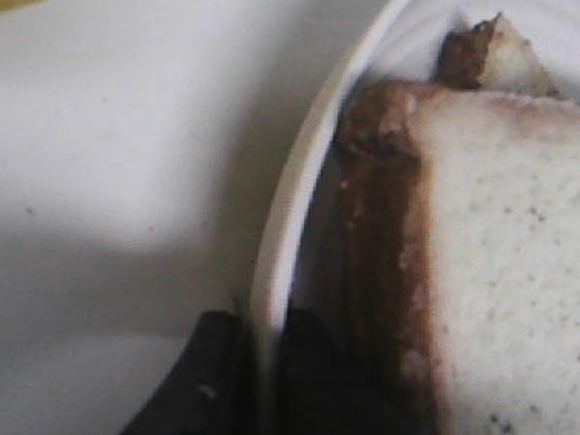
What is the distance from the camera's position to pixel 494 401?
0.408 feet

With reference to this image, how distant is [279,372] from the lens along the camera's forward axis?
0.110m

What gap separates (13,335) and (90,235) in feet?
0.069

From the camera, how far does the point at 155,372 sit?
0.136m

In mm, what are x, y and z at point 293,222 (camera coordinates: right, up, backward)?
(1, -1, -115)

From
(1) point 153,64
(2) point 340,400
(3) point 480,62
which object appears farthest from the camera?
(3) point 480,62

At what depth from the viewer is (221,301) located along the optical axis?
0.148 metres

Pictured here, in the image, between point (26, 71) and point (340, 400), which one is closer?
point (340, 400)

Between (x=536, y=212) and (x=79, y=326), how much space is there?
0.079m

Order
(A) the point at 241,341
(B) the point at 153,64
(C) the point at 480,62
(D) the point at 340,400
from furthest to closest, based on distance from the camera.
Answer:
(C) the point at 480,62 → (B) the point at 153,64 → (A) the point at 241,341 → (D) the point at 340,400

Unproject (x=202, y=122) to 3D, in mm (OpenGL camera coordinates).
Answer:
(-17, 19, -148)

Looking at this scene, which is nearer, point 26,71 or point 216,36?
point 26,71

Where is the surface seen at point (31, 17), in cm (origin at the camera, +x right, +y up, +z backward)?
(-4.3, 3.3, -12.4)

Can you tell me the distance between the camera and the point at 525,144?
0.420 feet

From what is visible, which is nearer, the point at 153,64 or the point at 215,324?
the point at 215,324

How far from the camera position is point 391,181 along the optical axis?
12.2 cm

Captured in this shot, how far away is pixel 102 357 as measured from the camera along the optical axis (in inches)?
5.07

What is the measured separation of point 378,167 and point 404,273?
1.8 cm

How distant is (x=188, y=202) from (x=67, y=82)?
0.106 feet

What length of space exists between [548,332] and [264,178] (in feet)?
0.206

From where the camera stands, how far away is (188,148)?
5.72 inches

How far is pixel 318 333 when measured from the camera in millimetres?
113
